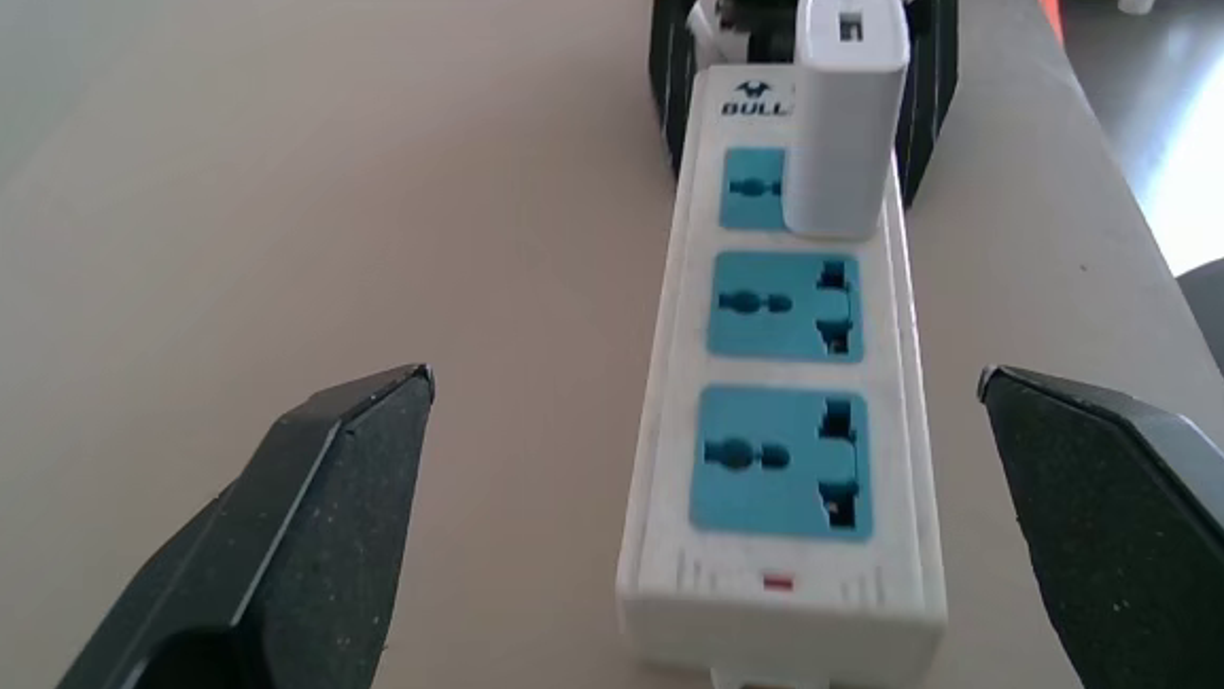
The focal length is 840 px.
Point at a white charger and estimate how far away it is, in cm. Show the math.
Location: (843, 107)
Edge pixels: (795, 106), (899, 112)
Apparent size = √((899 − 795)² + (112 − 106)²) = 104 px
Real size ≈ 2.0 cm
Depth = focal length × real size / apparent size = 840 × 2.0 / 104 = 16.2 cm
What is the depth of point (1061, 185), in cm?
27.1
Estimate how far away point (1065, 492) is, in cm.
8.4
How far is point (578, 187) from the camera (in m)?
0.287
